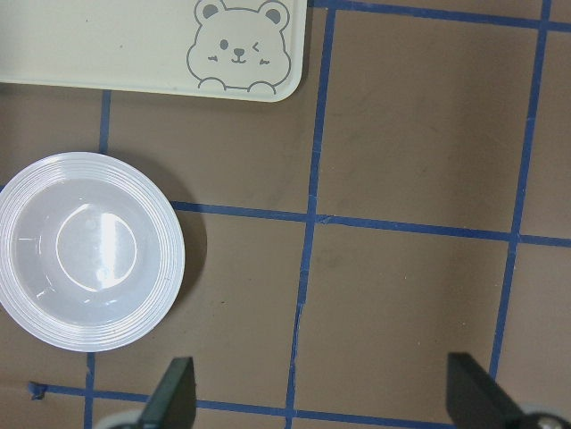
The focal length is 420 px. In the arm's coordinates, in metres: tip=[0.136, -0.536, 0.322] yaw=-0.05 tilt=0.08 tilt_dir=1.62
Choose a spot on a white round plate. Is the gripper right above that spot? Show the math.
White round plate: at (92, 245)
Going straight down, the gripper lands at: (301, 254)
Error right in the picture ≈ -0.243 m
Error up in the picture ≈ 0.017 m
Picture right, in the arm's axes = (cos(yaw), sin(yaw)) = (cos(-0.05), sin(-0.05)) = (0.999, -0.050)
Picture up, in the arm's axes = (-sin(yaw), cos(yaw)) = (0.050, 0.999)
Move = error right × picture right + error up × picture up = -0.243 × (0.999, -0.050) + 0.017 × (0.050, 0.999) = (-0.242, 0.029) m
New position = tip + move = (0.136, -0.536) + (-0.242, 0.029) = (-0.106, -0.507) m
Length of the move = √((-0.242)² + 0.029²) = 0.244 m
Lined up (within 0.02 m)? 0.244 ≥ 0.02, so no
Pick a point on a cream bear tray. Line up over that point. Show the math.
Cream bear tray: at (207, 48)
Going straight down, the gripper lands at: (301, 254)
Error right in the picture ≈ -0.100 m
Error up in the picture ≈ 0.235 m
Picture right, in the arm's axes = (cos(yaw), sin(yaw)) = (cos(-0.05), sin(-0.05)) = (0.999, -0.050)
Picture up, in the arm's axes = (-sin(yaw), cos(yaw)) = (0.050, 0.999)
Move = error right × picture right + error up × picture up = -0.100 × (0.999, -0.050) + 0.235 × (0.050, 0.999) = (-0.088, 0.240) m
New position = tip + move = (0.136, -0.536) + (-0.088, 0.240) = (0.048, -0.296) m
Length of the move = √((-0.088)² + 0.240²) = 0.256 m
Lined up to begin with (within 0.02 m)? 0.256 ≥ 0.02, so no
